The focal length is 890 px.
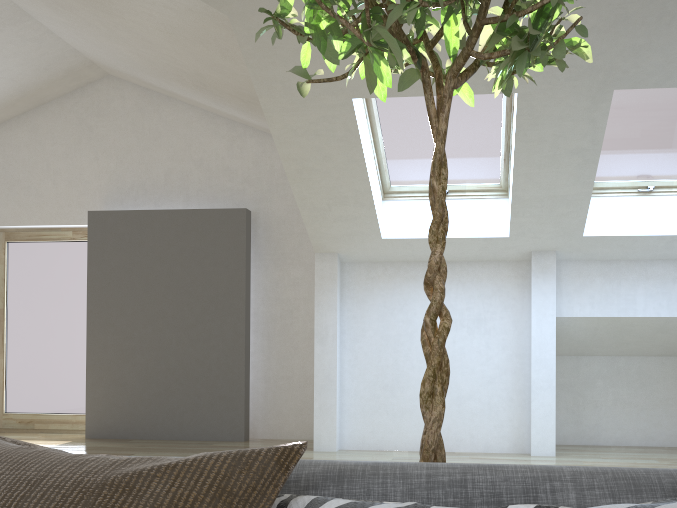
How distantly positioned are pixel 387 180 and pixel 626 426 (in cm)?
328

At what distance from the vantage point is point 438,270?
1628 millimetres

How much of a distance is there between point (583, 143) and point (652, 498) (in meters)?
5.26

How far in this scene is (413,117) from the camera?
6.61 metres

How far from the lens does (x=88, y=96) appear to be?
9370 mm

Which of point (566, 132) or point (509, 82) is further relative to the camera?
point (566, 132)

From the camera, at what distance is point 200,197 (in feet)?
29.7

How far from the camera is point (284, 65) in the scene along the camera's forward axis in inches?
221

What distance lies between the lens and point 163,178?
9144 mm

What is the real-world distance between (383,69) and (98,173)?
8.12 m

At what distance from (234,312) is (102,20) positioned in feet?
9.70

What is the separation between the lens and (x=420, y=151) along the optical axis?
22.9 ft

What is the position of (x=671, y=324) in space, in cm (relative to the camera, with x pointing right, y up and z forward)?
(285, -60, 751)

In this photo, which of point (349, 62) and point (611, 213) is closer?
point (349, 62)

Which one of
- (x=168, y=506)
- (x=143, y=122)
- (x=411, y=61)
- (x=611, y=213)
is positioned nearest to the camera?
(x=168, y=506)

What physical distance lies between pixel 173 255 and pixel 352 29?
735cm

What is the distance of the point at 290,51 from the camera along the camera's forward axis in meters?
5.49

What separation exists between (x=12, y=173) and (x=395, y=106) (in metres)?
4.78

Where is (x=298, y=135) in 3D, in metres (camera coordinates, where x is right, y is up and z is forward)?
(-0.27, 0.81, 6.24)

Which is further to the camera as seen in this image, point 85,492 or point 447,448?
point 447,448

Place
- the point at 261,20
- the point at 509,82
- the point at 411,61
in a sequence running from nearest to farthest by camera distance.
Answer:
the point at 411,61, the point at 509,82, the point at 261,20

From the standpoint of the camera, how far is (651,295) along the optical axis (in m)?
7.42

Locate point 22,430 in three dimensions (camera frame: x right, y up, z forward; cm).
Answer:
(-333, -186, 929)
